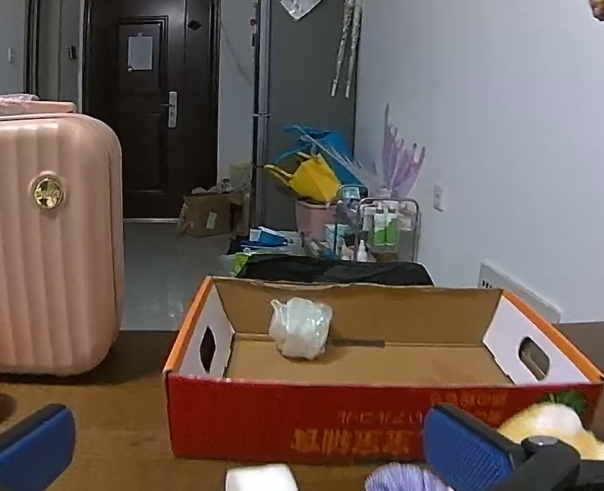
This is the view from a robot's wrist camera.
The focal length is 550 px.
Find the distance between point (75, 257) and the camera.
Looks like 425 mm.
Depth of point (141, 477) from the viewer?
Estimated at 342 mm.
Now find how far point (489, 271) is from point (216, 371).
About 1247 mm.
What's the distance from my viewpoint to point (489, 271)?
Maybe 1549 mm.
